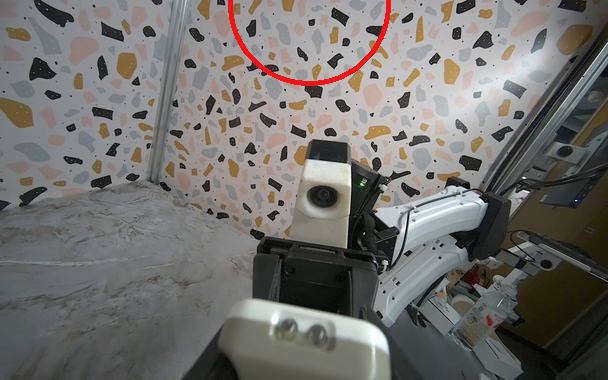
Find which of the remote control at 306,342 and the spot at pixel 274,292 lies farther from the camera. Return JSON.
{"result": "spot at pixel 274,292"}

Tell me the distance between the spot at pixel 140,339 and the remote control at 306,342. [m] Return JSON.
{"result_m": 0.431}

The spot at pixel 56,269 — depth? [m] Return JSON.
{"result_m": 0.387}

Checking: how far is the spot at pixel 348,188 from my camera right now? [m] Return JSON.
{"result_m": 0.141}

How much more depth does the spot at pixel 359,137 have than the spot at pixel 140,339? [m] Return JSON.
{"result_m": 0.323}

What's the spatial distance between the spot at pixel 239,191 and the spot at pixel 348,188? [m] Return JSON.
{"result_m": 0.680}

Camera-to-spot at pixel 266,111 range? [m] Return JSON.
{"result_m": 0.696}

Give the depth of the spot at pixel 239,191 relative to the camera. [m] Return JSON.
{"result_m": 0.772}

